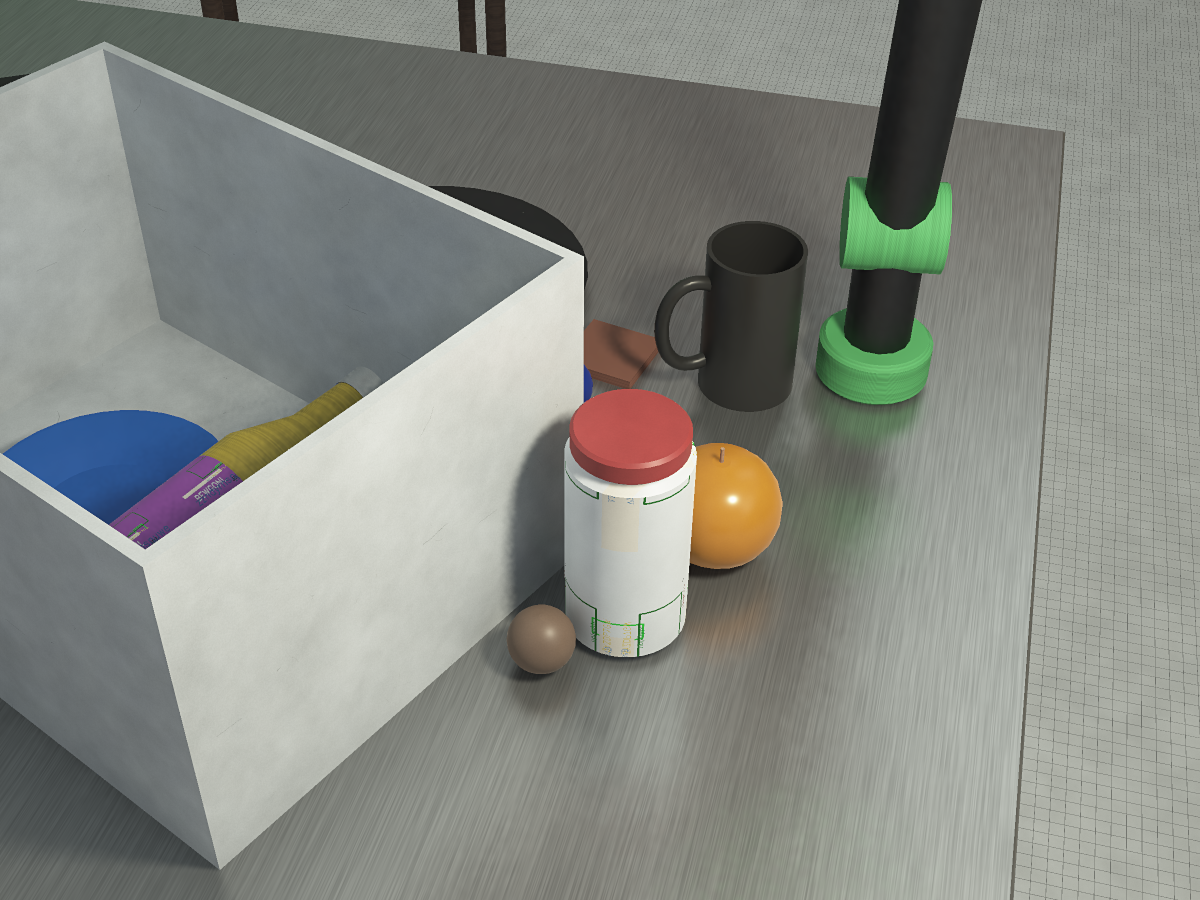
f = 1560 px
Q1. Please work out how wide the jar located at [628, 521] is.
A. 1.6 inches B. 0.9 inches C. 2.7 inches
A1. C

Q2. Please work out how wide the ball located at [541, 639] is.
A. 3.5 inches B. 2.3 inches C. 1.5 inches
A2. C

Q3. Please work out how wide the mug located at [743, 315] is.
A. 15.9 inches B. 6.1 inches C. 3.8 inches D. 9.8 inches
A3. C

